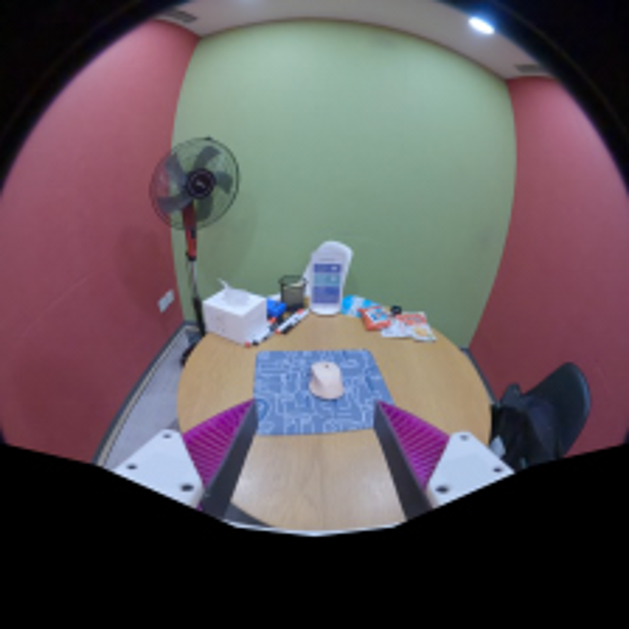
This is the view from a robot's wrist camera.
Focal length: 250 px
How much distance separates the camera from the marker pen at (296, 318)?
0.752 m, roughly.

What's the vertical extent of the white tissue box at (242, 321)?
It's 0.095 m tall.

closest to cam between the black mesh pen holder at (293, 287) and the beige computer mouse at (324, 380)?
The beige computer mouse sits closer.

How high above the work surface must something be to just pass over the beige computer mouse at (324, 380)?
Its top is 0.045 m up.

